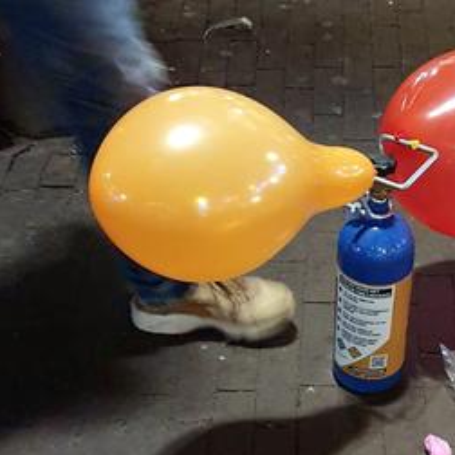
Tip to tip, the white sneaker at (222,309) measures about 0.28 meters.
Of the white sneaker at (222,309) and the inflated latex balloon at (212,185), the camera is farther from the white sneaker.
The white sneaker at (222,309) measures 0.09 meters across.
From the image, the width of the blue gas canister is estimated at 0.12 meters.
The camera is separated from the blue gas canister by 2.44 meters.
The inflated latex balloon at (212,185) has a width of 0.26 meters.
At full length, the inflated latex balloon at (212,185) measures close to 0.39 meters.
